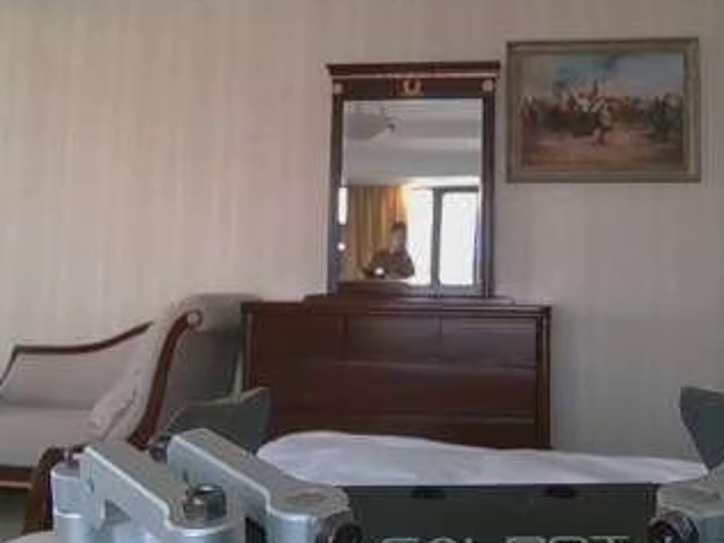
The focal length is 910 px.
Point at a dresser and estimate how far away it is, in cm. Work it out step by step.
Location: (441, 370)
Edges: (245, 368), (549, 374)
Apparent size = sqrt((549 - 245)**2 + (374 - 368)**2) = 304 px
Actual size ~ 111.9 cm
Depth = focal length * actual size / apparent size = 910 * 111.9 / 304 = 335.0 cm
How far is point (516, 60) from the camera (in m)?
3.792
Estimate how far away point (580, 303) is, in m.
3.677
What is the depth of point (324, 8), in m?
3.925
